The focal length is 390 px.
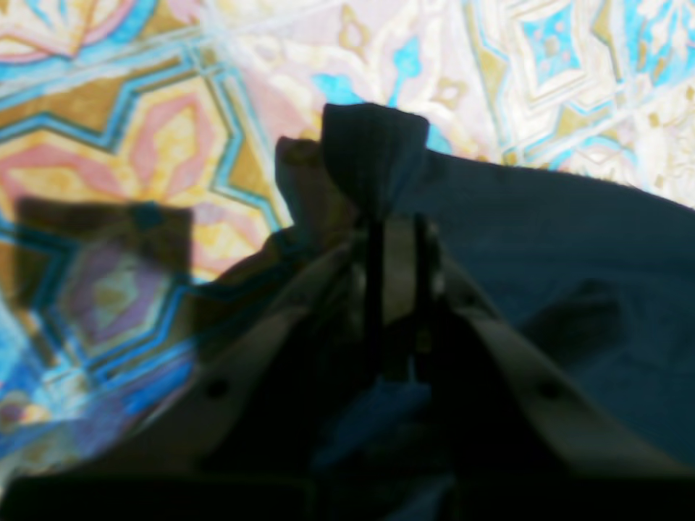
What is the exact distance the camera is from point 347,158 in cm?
13.1

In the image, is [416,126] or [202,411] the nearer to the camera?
[202,411]

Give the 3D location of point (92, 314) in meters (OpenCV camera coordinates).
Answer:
(-0.079, 0.017, 0.132)

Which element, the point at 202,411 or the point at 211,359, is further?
the point at 211,359

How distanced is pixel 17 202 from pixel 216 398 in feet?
0.344

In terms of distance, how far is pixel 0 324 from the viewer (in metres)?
0.127

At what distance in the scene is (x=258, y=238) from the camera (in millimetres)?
143

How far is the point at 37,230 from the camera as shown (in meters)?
0.128

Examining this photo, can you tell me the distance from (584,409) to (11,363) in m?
0.154

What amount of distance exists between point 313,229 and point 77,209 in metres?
0.072

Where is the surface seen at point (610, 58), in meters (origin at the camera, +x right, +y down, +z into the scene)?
(0.133, -0.102, 0.185)

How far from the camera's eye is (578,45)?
178 mm

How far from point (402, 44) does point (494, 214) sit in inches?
3.02

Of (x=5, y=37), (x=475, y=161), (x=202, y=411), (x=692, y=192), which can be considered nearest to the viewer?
(x=202, y=411)

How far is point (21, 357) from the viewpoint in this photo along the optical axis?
129mm

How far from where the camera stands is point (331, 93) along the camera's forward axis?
147 millimetres

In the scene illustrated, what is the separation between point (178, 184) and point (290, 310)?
74 mm

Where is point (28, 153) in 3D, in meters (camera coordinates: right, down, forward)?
(-0.093, -0.032, 0.127)

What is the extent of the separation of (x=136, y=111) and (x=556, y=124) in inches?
6.75

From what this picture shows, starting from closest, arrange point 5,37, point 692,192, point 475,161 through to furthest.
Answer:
1. point 5,37
2. point 475,161
3. point 692,192

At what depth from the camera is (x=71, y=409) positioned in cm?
13.2

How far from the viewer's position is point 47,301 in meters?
0.129
